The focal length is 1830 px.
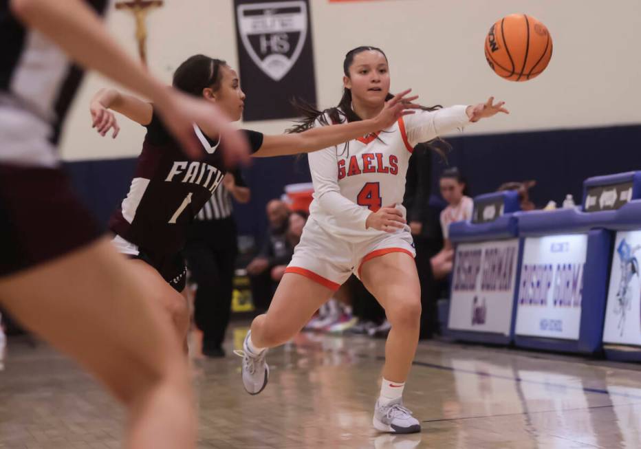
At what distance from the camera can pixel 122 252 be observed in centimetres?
807

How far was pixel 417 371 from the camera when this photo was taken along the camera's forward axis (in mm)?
12500

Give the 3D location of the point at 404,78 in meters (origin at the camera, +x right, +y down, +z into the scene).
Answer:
(1.22, -2.11, 26.55)

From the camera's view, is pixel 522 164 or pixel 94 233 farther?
pixel 522 164

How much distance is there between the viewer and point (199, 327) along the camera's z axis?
632 inches

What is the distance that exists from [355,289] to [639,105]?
789 centimetres

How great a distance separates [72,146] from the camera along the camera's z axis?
26.5 meters

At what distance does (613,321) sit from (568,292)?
988 millimetres

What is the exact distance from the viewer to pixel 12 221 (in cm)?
308

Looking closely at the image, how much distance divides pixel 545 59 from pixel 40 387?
16.9 feet

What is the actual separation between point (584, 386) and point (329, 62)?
54.4ft

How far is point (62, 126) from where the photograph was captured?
3469mm

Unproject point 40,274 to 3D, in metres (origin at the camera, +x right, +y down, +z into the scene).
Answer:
(-0.48, 0.08, 3.13)

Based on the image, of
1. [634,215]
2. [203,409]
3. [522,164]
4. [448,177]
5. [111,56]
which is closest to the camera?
[111,56]

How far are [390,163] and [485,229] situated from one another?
7152mm

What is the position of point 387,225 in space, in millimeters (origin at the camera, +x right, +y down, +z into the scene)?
(289, 3, 7918)

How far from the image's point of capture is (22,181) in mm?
3121

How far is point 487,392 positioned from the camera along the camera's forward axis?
10.2 m

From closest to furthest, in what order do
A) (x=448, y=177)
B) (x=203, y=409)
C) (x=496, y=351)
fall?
(x=203, y=409)
(x=496, y=351)
(x=448, y=177)

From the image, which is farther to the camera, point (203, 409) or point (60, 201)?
point (203, 409)

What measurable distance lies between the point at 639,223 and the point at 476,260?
4559 mm

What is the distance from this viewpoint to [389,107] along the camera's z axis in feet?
23.0

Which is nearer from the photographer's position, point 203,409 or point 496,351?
point 203,409
